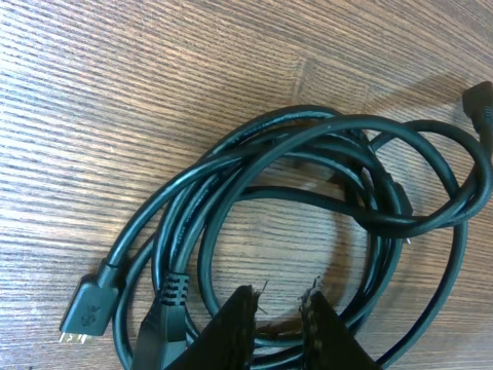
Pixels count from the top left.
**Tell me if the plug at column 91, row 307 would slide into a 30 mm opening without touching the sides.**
yep

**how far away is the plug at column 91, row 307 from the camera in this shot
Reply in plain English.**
The estimated depth of the plug at column 91, row 307 from the camera is 122 mm.

